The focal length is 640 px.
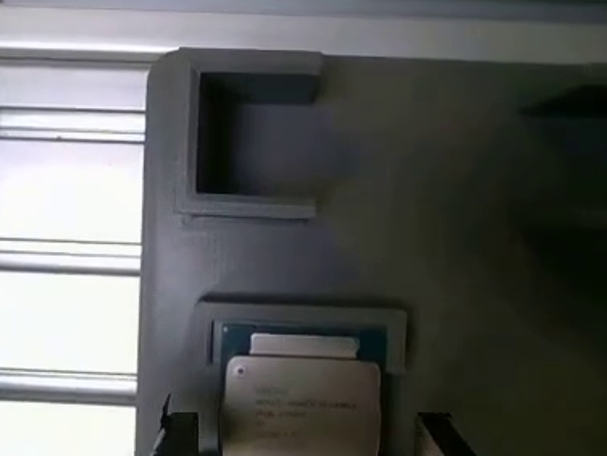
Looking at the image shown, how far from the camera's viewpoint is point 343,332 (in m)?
0.173

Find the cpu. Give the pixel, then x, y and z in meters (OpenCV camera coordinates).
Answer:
(301, 427), at (-0.001, 0.053, 0.170)

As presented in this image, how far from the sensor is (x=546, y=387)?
0.190m

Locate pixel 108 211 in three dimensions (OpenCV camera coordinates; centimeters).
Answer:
(-5.8, -0.5, 18.8)

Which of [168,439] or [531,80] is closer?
[168,439]

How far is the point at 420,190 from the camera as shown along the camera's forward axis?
0.612 feet

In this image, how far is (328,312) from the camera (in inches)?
6.84

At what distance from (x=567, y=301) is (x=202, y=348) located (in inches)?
4.17

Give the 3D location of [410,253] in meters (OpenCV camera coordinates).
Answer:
(0.031, 0.007, 0.186)

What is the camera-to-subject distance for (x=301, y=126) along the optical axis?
18.4 cm

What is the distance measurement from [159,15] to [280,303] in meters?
0.092

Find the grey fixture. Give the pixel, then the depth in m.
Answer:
[467,264], 0.187 m

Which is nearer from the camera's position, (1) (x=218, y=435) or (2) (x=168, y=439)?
(2) (x=168, y=439)

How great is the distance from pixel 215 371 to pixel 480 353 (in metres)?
0.077

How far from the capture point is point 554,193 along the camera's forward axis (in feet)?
0.619

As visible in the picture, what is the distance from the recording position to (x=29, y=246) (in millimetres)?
188

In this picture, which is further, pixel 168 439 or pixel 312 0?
pixel 312 0

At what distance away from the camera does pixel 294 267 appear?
7.24 inches

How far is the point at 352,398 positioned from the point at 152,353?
5.8 centimetres
